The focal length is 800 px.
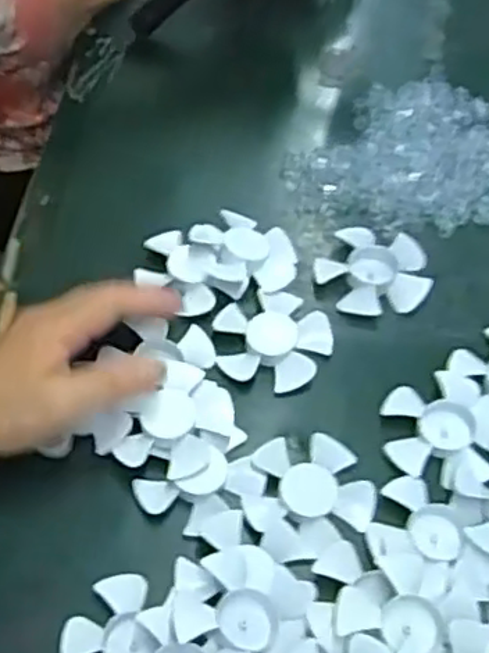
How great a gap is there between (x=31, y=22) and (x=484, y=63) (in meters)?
0.346

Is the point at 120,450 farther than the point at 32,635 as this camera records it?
Yes

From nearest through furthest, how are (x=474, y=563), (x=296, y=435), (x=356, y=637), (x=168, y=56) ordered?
1. (x=356, y=637)
2. (x=474, y=563)
3. (x=296, y=435)
4. (x=168, y=56)

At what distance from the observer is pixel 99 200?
0.598 metres

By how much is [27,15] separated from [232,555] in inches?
16.11

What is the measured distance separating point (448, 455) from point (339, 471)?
0.064m

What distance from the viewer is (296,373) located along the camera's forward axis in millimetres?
489

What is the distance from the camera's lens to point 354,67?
2.209ft

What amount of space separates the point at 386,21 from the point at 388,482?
0.427m

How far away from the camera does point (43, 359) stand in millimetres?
416

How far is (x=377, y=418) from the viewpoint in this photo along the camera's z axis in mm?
479

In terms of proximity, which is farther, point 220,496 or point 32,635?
point 220,496

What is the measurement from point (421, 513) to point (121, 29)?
0.460 metres

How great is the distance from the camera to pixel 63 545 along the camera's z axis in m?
0.424

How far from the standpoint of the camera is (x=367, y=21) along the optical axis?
72.5cm

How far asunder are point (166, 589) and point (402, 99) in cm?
41.3

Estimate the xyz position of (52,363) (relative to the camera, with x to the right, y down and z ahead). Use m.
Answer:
(-0.101, 0.020, 0.416)

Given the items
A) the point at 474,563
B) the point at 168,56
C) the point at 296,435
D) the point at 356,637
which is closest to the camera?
the point at 356,637

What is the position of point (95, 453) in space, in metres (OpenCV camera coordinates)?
(-0.086, 0.074, 0.452)

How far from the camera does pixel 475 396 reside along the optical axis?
48.8cm

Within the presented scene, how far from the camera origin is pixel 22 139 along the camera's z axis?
0.745 m

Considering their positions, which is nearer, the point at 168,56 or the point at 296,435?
the point at 296,435

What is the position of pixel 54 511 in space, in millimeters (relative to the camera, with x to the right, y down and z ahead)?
(-107, 105, 436)
